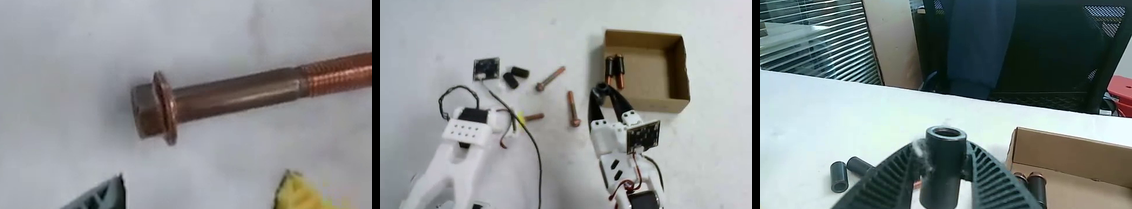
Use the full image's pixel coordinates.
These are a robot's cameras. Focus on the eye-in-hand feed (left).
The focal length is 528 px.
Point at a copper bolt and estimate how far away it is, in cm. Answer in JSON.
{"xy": [261, 91], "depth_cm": 14.8}
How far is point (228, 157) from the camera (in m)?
0.159
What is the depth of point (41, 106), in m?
0.154
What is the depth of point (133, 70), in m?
0.155
